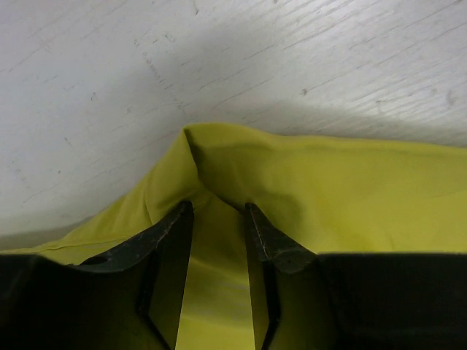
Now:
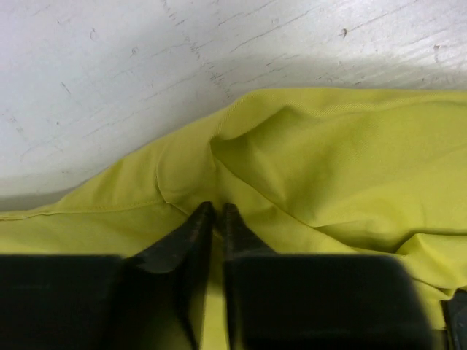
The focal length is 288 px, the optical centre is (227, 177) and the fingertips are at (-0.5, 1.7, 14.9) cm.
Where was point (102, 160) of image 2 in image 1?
[99, 203]
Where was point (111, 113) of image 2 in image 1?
[108, 162]
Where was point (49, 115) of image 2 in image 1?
[52, 165]
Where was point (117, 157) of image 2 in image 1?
[113, 200]
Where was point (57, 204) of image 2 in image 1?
[62, 240]
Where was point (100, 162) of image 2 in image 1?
[97, 205]
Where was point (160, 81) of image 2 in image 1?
[151, 134]
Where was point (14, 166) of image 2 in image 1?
[17, 212]
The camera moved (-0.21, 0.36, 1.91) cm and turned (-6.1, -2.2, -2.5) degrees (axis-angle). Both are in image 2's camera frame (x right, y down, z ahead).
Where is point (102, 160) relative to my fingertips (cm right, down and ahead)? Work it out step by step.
In image 1: (99, 203)
Lens distortion: small
With the camera's turn undone = (99, 203) rotated by (6.1, 2.2, 2.5) degrees = (112, 167)
Shift in x = 112 - 102 = 10 px
Pixels from centre = 112 - 227 = -115 px
Depth = (focal length · move right - pixels from centre · move ahead) / shift = (288 · (-0.21) - (-115) · 1.91) / 10 = (-60.48 - (-219.65)) / 10 = 159.17 / 10 = 15.9 cm
Right of the camera = (x - centre x) · depth / focal length = (102 - 227) · 15.9 / 288 = -6.9 cm
Down from the camera = (y - centre y) · depth / focal length = (160 - 177) · 15.9 / 288 = -0.9 cm
Offset = (right, down, depth) - fingertips = (-6.9, -0.9, 15.9) - (-0.5, 1.7, 14.9) = (-6.4, -2.6, 1.0) cm
If I closed now, would that point be between the fingertips? no
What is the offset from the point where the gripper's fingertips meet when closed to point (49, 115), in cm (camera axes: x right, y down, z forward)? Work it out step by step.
In image 1: (52, 165)
Lens distortion: small
With the camera's turn undone = (52, 165) rotated by (6.1, 2.2, 2.5) degrees = (66, 127)
Shift in x = 66 - 49 = 17 px
Pixels from centre = 66 - 227 = -161 px
Depth = (focal length · move right - pixels from centre · move ahead) / shift = (288 · (-0.21) - (-161) · 1.91) / 17 = (-60.48 - (-307.51)) / 17 = 247.03 / 17 = 14.5 cm
Right of the camera ≈ -9.1 cm
Down from the camera ≈ -3.2 cm
Offset = (right, down, depth) - fingertips = (-9.1, -3.2, 14.5) - (-0.5, 1.7, 14.9) = (-8.6, -4.9, -0.4) cm
If I closed now, would that point be between the fingertips? no
